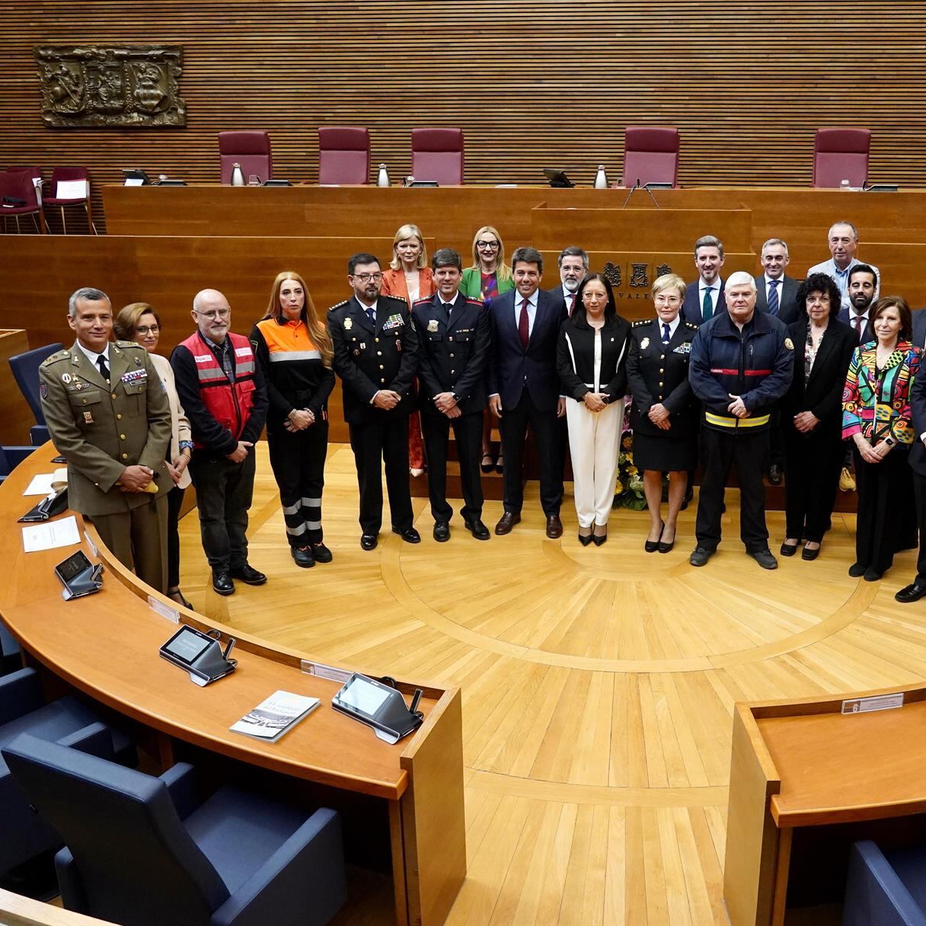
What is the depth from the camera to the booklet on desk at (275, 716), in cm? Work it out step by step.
Edge pixels: (230, 730), (319, 699)
Actual size across the view ~ 25.4 cm
Apparent size = sqrt((319 - 230)**2 + (730 - 699)**2) = 94 px
Focal length ~ 900 px
Distance = focal length * actual size / apparent size = 900 * 25.4 / 94 = 243.2 cm
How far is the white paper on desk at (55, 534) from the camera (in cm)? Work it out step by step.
Edge pixels: (22, 542), (78, 528)
Actual size across the view ~ 23.0 cm
Apparent size = sqrt((78 - 22)**2 + (542 - 528)**2) = 58 px
Distance = focal length * actual size / apparent size = 900 * 23.0 / 58 = 356.9 cm
